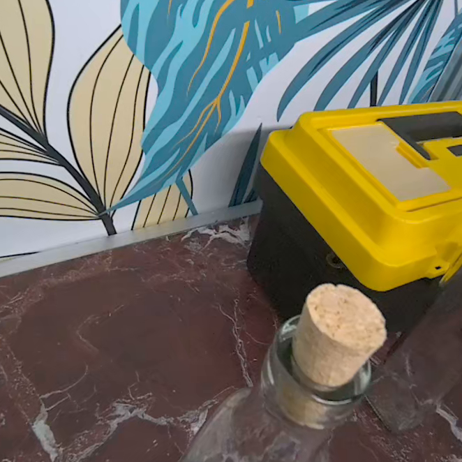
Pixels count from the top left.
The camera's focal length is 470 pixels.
Q1. How far from the camera would you say the cork stopper @ (340, 329) is?
A1. 4.8 inches

Q2. Is the cork stopper @ (340, 329) small enough across to fit a 2 inches opening? Write 1 for yes and 0 for no.
A2. 1

Q3. How far off is the yellow toolbox from whoever took this picture?
A3. 14.7 inches

